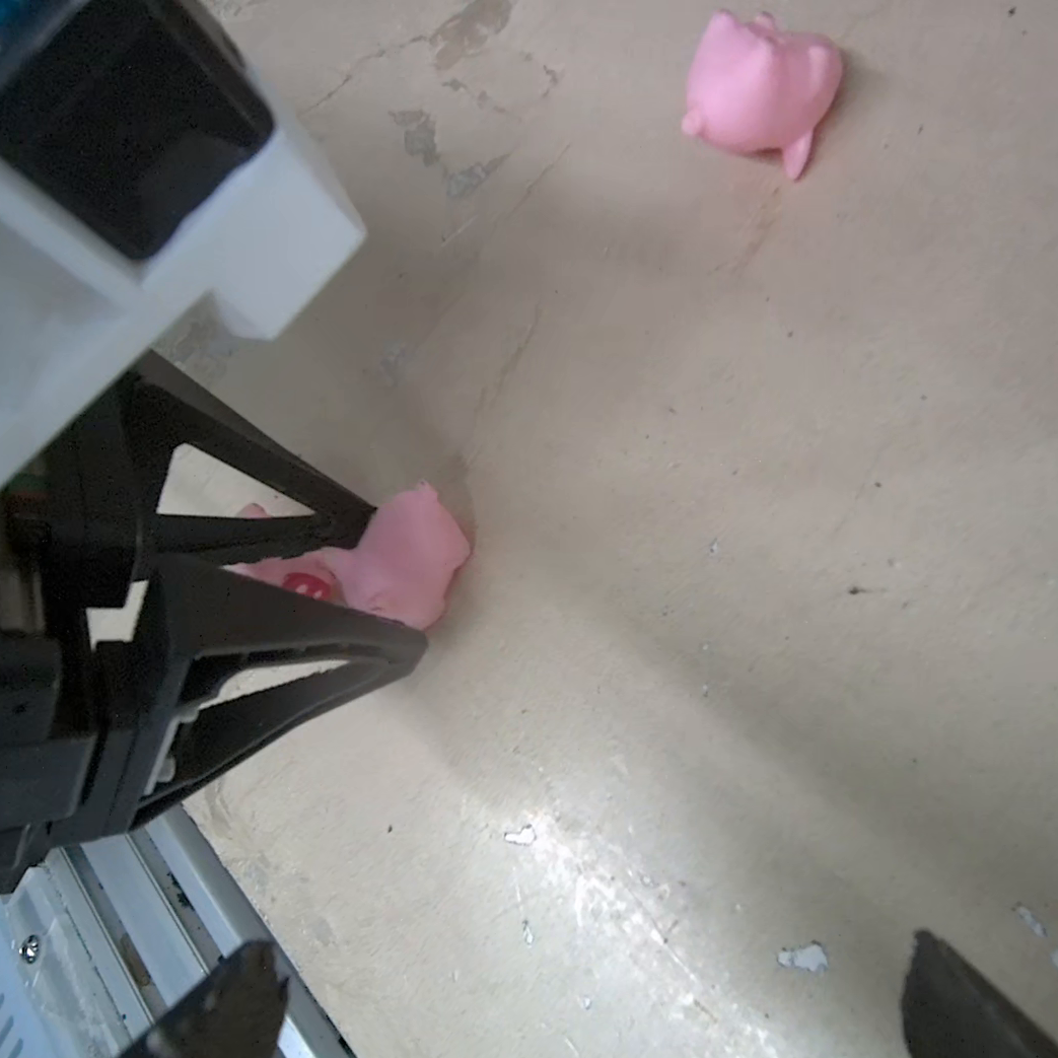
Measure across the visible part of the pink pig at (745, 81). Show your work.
Physical span: about 3.8 cm
Endpoints: (693, 59), (823, 114)
Span in the image = sqrt((823 - 693)^2 + (114 - 59)^2) = 141 px
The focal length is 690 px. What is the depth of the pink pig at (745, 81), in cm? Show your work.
Depth = focal length * physical span / span in the image = 690 * 3.8 / 141 = 18.6 cm
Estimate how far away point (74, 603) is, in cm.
13.3
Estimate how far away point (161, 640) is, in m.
0.125
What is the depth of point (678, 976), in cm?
17.1
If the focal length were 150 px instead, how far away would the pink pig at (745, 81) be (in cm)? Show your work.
Depth = focal length * physical span / span in the image = 150 * 3.8 / 141 = 4.0 cm
